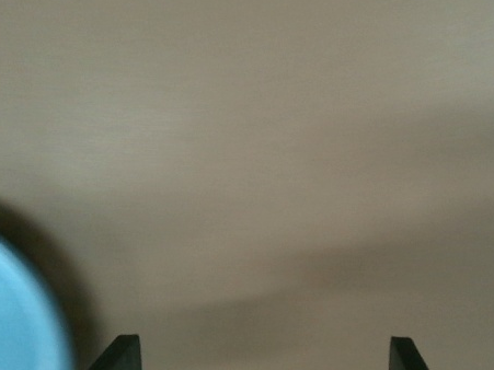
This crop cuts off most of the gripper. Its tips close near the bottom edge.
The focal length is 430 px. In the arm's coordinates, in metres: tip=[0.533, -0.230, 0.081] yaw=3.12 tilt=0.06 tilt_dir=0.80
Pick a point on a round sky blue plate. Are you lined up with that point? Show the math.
Round sky blue plate: pixel (4, 346)
Spot straight below the gripper: (280, 286)
Error right in the image ≈ -0.170 m
Error up in the image ≈ -0.037 m
Image right, in the arm's axes = (cos(yaw), sin(yaw)) = (cos(3.12), sin(3.12)) = (-1.000, 0.022)
Image up, in the arm's axes = (-sin(yaw), cos(yaw)) = (-0.022, -1.000)
Move = error right × image right + error up × image up = -0.170 × (-1.000, 0.022) + (-0.037) × (-0.022, -1.000) = (0.171, 0.033) m
New position = tip + move = (0.533, -0.230) + (0.171, 0.033) = (0.704, -0.197) m
Distance to move = √(0.171² + 0.033²) = 0.174 m
Lined up (within 0.02 m)? 0.174 ≥ 0.02, so no
